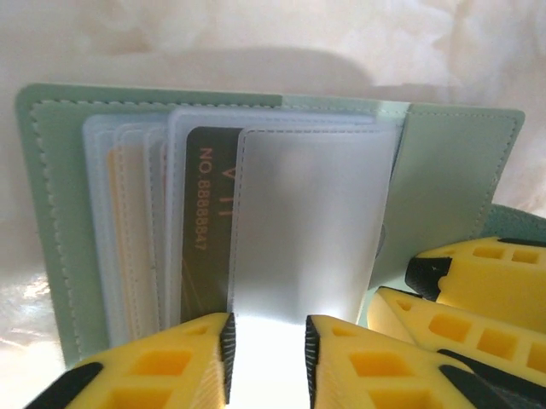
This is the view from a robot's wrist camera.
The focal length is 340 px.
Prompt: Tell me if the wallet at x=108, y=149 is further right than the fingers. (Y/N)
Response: N

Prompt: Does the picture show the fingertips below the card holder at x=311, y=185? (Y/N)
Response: Y.

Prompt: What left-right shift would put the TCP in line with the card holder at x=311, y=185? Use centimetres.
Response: The side-to-side move that centers the gripper on the card holder at x=311, y=185 is 1.1 cm right.

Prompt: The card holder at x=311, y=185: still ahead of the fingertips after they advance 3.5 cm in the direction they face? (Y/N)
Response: N

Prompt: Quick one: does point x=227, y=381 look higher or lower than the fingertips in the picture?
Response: Point x=227, y=381 is lower in the picture.

